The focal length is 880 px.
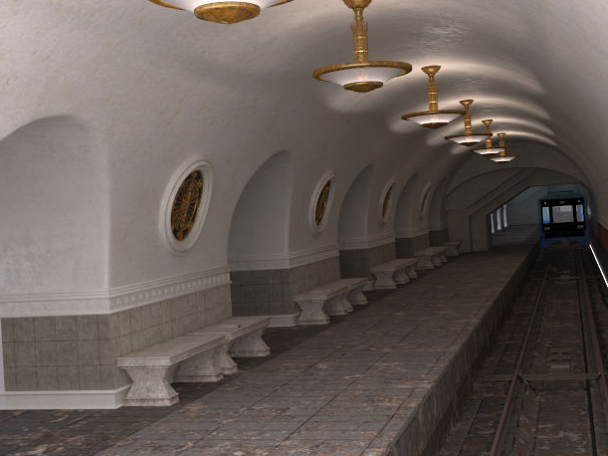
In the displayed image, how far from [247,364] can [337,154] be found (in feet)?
19.4

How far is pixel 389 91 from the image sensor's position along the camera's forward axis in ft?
48.4

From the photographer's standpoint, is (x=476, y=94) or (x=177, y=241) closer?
(x=177, y=241)

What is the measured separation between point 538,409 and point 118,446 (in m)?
7.04

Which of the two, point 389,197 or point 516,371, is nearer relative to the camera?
point 516,371

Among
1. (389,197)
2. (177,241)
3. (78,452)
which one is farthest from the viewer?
(389,197)

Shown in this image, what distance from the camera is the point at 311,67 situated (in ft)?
36.9

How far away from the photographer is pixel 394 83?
561 inches

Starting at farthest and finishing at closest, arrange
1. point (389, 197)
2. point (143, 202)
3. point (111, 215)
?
point (389, 197) → point (143, 202) → point (111, 215)

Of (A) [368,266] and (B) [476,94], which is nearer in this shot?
(B) [476,94]

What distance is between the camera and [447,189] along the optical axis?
107 ft

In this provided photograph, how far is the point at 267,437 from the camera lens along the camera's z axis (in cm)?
755

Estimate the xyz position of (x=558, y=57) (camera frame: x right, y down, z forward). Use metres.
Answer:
(2.60, -1.74, 8.87)

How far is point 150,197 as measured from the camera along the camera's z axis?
987cm

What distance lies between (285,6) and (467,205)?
2551 centimetres

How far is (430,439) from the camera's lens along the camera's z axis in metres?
9.82

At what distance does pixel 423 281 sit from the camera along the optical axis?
22116mm

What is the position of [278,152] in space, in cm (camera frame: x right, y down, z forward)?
(-40, -116, 1364)

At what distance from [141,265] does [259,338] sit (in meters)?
2.66

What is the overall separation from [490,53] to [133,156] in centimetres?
508

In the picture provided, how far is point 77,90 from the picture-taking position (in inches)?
297

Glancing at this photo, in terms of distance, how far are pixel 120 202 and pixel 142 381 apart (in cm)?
187

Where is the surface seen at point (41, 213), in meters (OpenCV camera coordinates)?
(-2.71, -0.15, 9.27)
